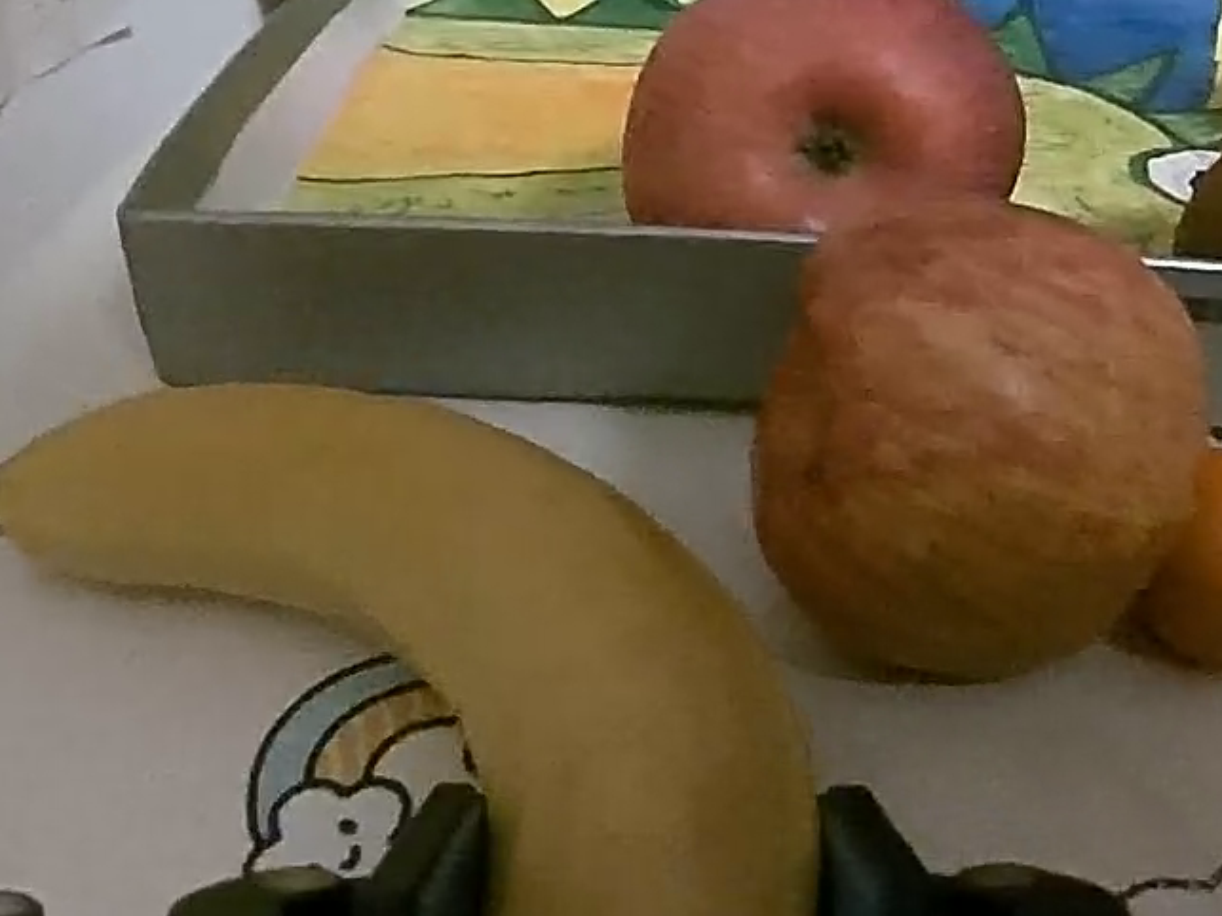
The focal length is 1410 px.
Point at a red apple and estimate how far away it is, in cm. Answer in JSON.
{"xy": [827, 103], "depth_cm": 22.5}
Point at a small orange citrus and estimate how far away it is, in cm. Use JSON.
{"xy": [1221, 559], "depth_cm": 18.5}
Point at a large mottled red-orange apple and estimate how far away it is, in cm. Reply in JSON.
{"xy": [979, 445], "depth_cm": 16.1}
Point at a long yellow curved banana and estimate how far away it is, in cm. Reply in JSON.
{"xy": [561, 683], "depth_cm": 15.4}
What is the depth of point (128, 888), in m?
0.165
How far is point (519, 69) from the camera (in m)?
0.378
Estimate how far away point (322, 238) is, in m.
0.231
